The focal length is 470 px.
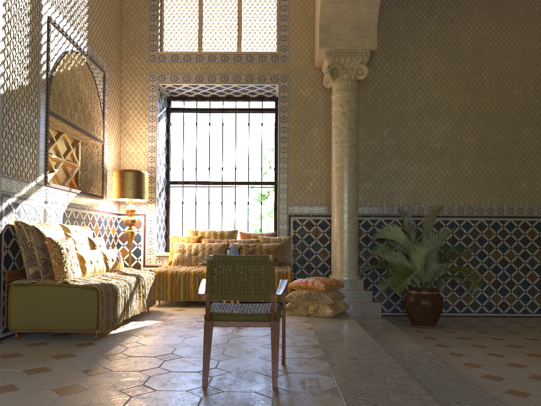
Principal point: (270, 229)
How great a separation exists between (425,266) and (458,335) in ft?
4.55

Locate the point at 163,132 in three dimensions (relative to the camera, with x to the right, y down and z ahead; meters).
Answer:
(-2.62, -2.35, 11.45)

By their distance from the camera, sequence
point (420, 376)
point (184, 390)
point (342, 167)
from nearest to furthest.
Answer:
point (184, 390) < point (420, 376) < point (342, 167)

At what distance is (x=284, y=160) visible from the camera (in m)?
10.8

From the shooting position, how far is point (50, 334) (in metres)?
6.56

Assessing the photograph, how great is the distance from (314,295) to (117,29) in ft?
24.5

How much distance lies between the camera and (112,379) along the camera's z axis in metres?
4.49

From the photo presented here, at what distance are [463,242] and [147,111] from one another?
7907 mm

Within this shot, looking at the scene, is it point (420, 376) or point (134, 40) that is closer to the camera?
point (420, 376)

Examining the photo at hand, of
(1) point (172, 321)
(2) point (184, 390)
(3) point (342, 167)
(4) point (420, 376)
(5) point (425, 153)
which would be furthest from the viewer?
(5) point (425, 153)

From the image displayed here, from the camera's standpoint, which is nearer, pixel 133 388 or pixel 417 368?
pixel 133 388

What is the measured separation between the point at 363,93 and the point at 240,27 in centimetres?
335

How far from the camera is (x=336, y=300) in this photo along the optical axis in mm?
8773

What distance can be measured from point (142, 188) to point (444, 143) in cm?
686

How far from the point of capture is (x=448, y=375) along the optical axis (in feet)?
17.6

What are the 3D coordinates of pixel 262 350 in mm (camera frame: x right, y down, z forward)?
(-100, 1480, 5697)

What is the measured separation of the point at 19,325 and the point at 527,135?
35.7 ft

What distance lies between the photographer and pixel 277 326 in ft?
14.7

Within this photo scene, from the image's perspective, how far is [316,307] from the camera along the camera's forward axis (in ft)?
27.2

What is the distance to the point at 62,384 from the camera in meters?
4.31

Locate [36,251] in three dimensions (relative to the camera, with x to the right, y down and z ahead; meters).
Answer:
(-3.20, 0.30, 6.38)

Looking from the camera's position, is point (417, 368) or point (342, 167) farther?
point (342, 167)

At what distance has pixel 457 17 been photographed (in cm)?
1086
